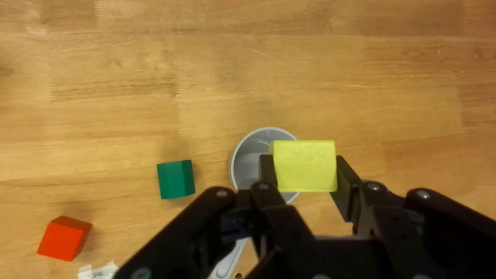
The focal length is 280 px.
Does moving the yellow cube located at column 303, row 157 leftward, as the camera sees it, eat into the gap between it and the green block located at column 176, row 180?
Yes
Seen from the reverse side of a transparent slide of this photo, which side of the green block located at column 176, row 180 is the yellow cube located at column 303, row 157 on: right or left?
Left
